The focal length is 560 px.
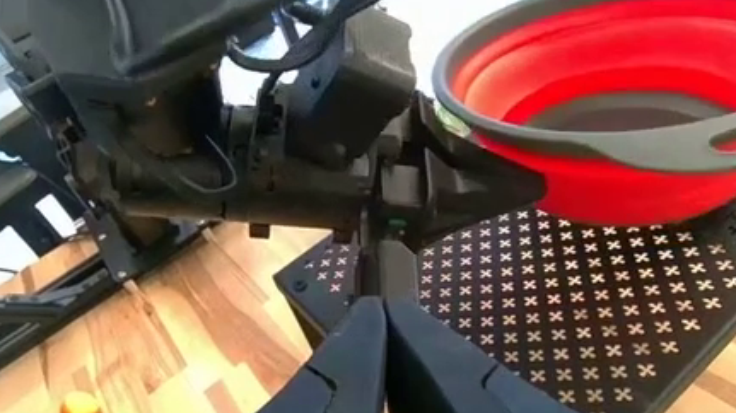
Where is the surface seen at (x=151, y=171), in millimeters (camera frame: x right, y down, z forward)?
(-87, -14, 216)

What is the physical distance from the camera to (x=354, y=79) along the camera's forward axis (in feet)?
0.68

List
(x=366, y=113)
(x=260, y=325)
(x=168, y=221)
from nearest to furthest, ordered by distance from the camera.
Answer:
(x=366, y=113) → (x=260, y=325) → (x=168, y=221)

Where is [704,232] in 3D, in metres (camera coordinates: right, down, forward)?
(0.172, 0.014, 0.292)

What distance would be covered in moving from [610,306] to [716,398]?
154 mm

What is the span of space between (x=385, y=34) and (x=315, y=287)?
0.18 metres

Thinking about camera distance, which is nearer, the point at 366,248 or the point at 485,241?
the point at 366,248

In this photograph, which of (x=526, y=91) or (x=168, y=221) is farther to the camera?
(x=168, y=221)

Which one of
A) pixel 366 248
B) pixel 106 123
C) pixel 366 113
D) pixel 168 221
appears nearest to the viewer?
pixel 106 123

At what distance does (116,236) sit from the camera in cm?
68.0

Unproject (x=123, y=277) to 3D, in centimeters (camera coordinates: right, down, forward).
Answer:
(-28.4, 8.2, 62.5)

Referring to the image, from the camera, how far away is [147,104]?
18.2 centimetres

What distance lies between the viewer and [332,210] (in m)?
0.25

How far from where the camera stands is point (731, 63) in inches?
13.08

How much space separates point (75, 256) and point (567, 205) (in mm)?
667

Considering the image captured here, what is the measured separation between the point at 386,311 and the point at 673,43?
1.124 feet

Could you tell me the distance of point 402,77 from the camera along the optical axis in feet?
0.69

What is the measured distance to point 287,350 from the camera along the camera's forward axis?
1.627 ft

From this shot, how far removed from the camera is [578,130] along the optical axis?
1.234ft

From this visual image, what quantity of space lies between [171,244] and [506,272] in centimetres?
46.3

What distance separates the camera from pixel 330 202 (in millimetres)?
244

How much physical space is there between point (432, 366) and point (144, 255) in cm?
63.6

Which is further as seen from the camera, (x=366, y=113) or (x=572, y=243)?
(x=572, y=243)
